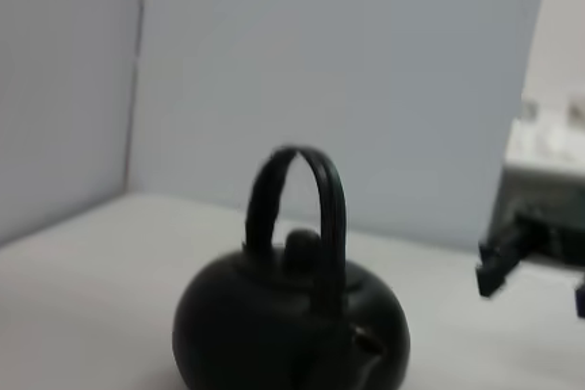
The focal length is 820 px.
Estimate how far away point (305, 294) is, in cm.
42.4
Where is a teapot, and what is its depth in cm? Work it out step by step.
Pixel: (291, 339)
Edge pixels: (223, 256), (405, 369)
Apparent size = √((405 - 223)² + (369 - 256)²) = 214 px
True size ≈ 11.6 cm
Depth = focal length × true size / apparent size = 820 × 11.6 / 214 = 44.4 cm
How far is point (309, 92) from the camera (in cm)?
87.2
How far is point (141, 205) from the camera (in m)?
0.901
